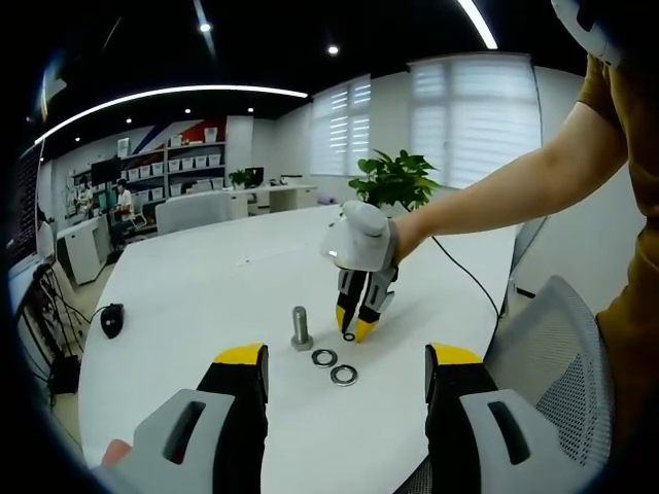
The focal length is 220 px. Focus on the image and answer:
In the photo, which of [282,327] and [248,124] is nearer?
[282,327]

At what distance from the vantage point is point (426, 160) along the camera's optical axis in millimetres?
2233

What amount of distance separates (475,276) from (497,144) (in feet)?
6.462

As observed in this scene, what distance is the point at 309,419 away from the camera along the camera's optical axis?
0.189 metres

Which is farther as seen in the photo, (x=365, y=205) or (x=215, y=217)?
(x=215, y=217)

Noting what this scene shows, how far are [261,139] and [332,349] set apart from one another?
5088 millimetres

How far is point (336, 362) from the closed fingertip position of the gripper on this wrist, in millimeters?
186

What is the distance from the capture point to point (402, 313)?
0.390 meters

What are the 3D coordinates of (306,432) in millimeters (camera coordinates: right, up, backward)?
(-35, -192, -172)

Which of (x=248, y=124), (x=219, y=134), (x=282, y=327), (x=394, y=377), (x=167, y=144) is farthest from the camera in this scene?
(x=248, y=124)

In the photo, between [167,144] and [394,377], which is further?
[167,144]

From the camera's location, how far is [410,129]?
227.8 cm

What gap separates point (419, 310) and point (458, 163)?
2.220 metres

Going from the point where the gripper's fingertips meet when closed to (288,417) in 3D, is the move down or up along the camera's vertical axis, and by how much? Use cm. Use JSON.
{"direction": "down", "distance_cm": 12.5}

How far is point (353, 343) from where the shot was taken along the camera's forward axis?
314mm

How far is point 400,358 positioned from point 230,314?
11.84 inches

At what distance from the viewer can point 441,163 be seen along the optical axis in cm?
211.6

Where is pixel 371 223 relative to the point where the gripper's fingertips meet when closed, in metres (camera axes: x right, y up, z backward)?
(0.028, 0.087, -0.096)

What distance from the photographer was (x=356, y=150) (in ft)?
9.896

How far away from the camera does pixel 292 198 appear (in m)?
2.685

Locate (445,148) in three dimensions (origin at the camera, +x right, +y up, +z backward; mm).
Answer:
(1182, 1165, -2027)

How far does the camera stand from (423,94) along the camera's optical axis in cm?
199.5

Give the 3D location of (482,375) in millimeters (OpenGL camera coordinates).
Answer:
(61, -52, -68)

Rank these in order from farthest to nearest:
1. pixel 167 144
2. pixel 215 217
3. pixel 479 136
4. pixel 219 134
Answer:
pixel 219 134, pixel 167 144, pixel 479 136, pixel 215 217

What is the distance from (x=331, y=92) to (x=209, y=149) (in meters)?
2.506

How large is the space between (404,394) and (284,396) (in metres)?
0.147

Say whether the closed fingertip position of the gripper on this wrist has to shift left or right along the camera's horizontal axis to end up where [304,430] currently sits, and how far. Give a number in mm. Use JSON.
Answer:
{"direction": "left", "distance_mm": 41}
